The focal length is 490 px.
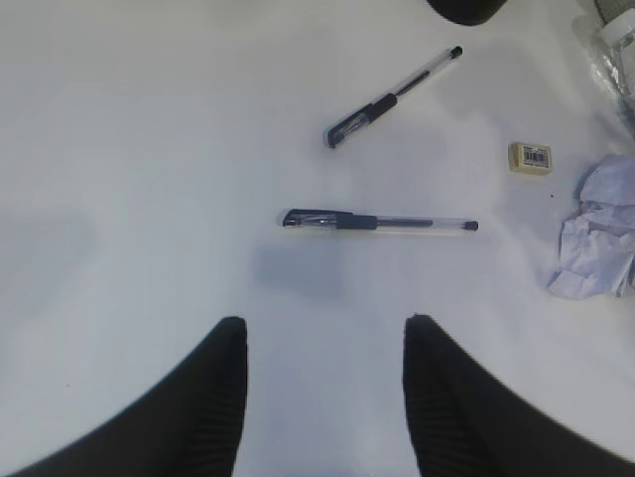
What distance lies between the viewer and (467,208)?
1.244ft

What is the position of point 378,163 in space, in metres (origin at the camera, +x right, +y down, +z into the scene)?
(0.045, -0.044, 0.367)

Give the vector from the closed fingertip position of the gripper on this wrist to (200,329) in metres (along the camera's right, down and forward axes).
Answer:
(-0.075, 0.035, 0.183)

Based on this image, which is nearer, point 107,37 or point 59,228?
point 59,228

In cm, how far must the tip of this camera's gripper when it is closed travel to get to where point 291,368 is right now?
20.3

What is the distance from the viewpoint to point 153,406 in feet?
0.260

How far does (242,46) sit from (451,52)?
17.3 centimetres

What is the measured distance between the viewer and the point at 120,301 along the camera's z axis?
0.295 m

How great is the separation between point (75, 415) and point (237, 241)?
134 millimetres

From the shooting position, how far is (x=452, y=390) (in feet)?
0.277

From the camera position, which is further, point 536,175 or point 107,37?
point 536,175

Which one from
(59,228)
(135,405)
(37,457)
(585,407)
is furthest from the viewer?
(585,407)

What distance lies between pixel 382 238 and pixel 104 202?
0.614 ft

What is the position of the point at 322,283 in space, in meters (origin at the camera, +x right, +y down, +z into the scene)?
(0.003, 0.042, 0.333)

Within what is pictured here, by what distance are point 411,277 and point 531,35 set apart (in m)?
0.258

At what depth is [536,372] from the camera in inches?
14.22

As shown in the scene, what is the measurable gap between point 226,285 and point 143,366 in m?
0.067

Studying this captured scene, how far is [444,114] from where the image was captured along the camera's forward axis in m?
0.395

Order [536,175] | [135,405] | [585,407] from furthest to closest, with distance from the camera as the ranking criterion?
1. [536,175]
2. [585,407]
3. [135,405]

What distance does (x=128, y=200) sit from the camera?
1.019 feet

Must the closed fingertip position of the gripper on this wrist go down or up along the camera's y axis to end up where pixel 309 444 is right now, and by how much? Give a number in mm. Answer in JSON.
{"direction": "down", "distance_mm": 106}

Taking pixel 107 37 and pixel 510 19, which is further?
pixel 510 19

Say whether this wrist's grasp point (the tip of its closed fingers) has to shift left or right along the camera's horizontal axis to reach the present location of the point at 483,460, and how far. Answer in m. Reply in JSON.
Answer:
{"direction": "right", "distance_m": 0.021}

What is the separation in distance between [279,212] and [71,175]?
0.131 metres

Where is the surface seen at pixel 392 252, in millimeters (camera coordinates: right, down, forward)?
(54, 22, 352)

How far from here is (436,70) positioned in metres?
0.403

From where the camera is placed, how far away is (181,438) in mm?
70
